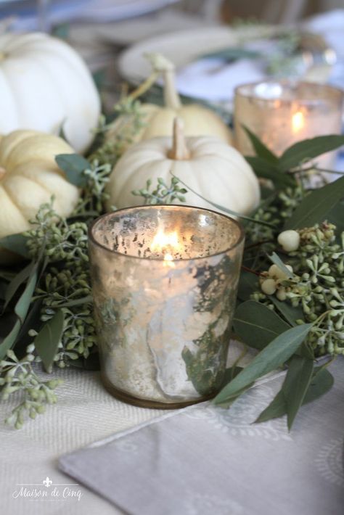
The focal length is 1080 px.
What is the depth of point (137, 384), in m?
0.537
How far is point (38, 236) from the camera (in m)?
0.607
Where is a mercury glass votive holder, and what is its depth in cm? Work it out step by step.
Pixel: (165, 301)
Edges: (160, 407), (168, 205)
Size in the image = √((168 − 160)² + (407 − 205)²) = 202 px
True size ≈ 9.9 cm
Distance from the camera = focal length × true size / size in the image = 1080 × 9.9 / 202 = 52.9 cm
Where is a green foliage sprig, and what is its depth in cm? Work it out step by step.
Pixel: (162, 192)
Edges: (132, 194), (186, 191)
Size in the image = √((186 − 132)² + (194 − 191)²) = 54 px
True size ≈ 3.1 cm
Distance from the camera = focal length × true size / size in the image = 1080 × 3.1 / 54 = 62.0 cm
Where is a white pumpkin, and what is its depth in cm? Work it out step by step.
Pixel: (190, 167)
Edges: (116, 166), (257, 179)
Size in the image = √((257 − 116)² + (179 − 166)²) = 142 px
True size ≈ 8.6 cm
Distance from the camera = focal length × true size / size in the image = 1080 × 8.6 / 142 = 65.4 cm
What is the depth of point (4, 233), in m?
0.647
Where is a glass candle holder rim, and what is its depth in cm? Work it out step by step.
Pixel: (171, 207)
Edges: (88, 231), (244, 233)
Size in the image = √((244 − 88)² + (233 − 231)²) = 156 px
True size ≈ 7.7 cm
Distance from the camera = focal length × true size / size in the image = 1080 × 7.7 / 156 = 53.3 cm
